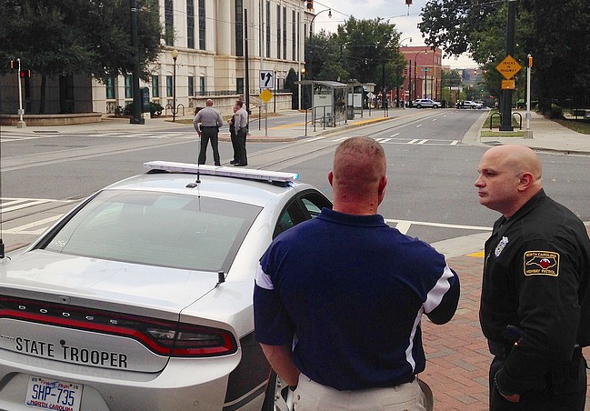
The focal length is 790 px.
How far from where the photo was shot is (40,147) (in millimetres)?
27780

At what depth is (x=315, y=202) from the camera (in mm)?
5763

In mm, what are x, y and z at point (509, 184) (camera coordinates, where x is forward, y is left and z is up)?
(3150, -843, 84)

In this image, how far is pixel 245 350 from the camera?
3.92 meters

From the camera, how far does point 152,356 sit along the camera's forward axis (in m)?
3.74

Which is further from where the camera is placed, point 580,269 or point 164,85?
point 164,85

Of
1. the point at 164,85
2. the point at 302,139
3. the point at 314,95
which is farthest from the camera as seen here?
the point at 164,85

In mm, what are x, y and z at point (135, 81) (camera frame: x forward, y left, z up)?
(46174, 9336, 7240)

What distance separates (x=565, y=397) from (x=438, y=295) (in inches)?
30.9

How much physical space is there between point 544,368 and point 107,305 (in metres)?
2.02

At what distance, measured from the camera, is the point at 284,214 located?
16.9 feet

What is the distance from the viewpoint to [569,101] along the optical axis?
59629mm

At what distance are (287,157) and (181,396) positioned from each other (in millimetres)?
20490

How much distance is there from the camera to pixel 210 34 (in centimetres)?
7490

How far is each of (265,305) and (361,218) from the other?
459mm

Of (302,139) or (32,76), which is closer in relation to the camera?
(302,139)

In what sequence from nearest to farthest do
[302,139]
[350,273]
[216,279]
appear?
[350,273], [216,279], [302,139]

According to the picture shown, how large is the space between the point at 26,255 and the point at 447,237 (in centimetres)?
775

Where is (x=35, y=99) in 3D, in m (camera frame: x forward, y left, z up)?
(50.16, 16.55, 6.74)

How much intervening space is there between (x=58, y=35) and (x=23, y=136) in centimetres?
1044

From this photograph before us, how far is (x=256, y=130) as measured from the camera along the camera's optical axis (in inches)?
1699

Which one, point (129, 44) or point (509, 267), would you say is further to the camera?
point (129, 44)

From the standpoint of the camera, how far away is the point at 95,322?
379 cm
